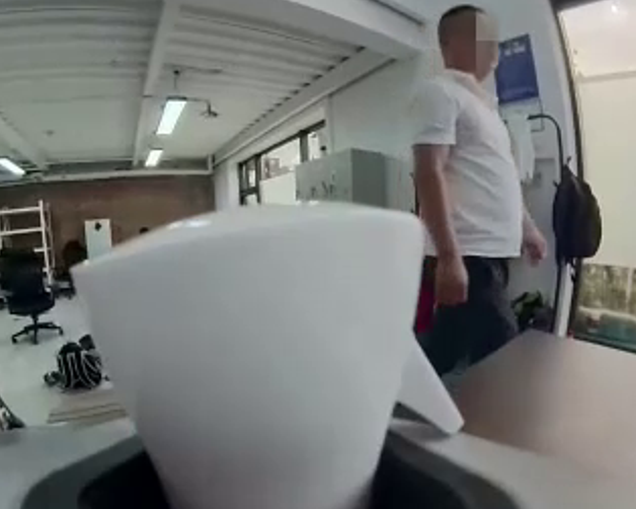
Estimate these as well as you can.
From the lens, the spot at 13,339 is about 2.4 m away.
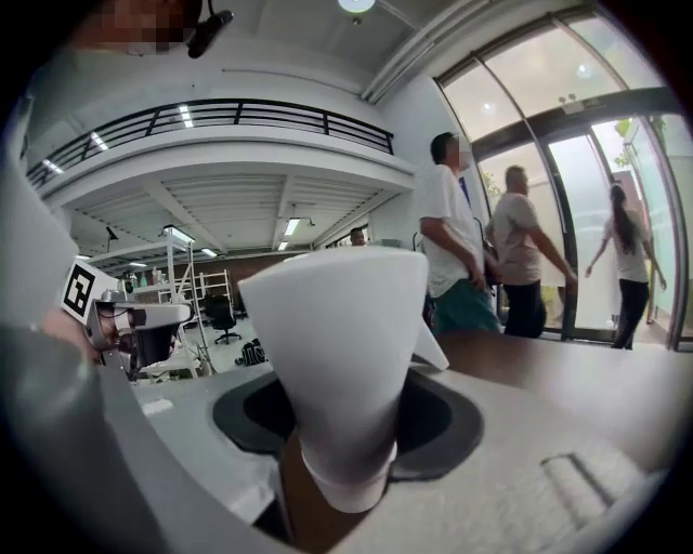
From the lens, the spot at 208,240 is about 3.5 m away.
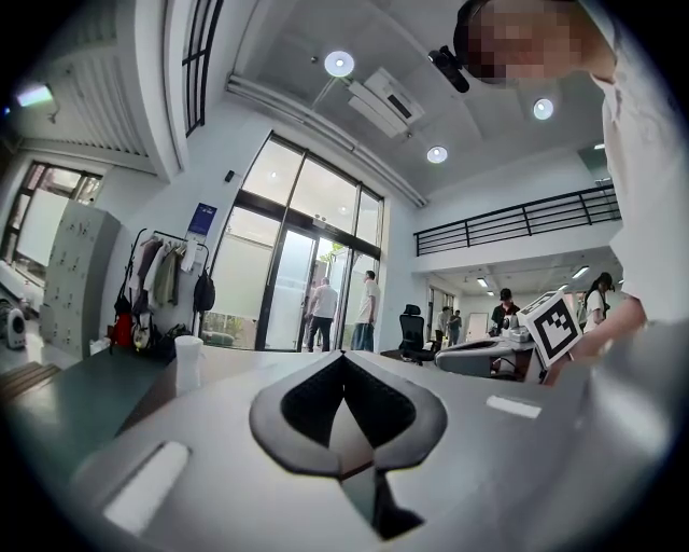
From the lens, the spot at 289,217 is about 2.8 m away.
